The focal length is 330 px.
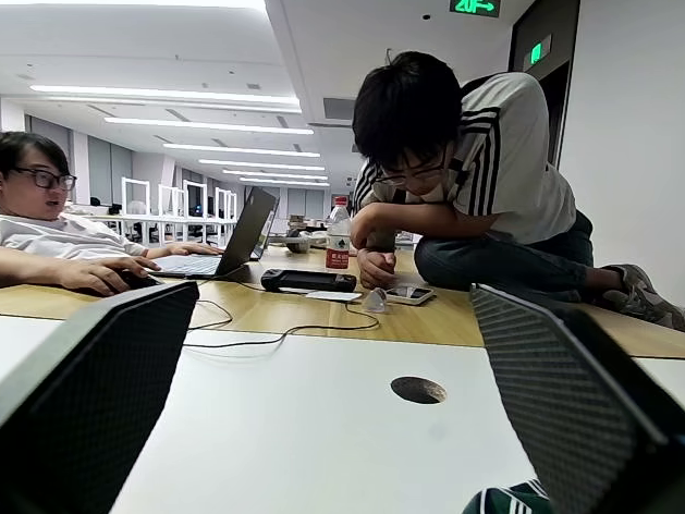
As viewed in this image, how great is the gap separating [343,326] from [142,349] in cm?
41.5

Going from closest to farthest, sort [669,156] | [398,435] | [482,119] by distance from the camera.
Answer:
[398,435], [482,119], [669,156]

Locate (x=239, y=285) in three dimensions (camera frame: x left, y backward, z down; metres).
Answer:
(0.221, -0.701, 0.062)

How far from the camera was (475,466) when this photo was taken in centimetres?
20.6

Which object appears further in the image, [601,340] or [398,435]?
[398,435]

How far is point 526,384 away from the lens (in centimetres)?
6.8

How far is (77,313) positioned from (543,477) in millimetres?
96

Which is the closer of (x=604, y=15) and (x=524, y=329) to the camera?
(x=524, y=329)

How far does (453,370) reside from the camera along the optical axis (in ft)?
1.128

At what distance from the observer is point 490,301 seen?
0.084 metres

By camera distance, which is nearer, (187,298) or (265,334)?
(187,298)

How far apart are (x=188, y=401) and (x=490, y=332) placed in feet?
0.853

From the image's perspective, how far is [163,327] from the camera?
78mm

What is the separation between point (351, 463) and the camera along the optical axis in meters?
0.203

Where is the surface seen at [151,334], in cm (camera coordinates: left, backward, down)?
(4.2, -7.3, 1.7)

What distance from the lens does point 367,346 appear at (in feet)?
1.302

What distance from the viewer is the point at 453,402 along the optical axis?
0.928 ft

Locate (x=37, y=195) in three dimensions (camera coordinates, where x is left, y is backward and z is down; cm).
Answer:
(78.3, -85.0, -15.7)

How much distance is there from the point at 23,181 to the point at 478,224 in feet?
3.720

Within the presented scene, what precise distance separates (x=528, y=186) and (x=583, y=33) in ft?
6.338

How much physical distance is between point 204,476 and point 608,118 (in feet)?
7.418

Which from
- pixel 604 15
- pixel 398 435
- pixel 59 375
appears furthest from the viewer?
pixel 604 15

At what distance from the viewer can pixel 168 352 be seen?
79 millimetres
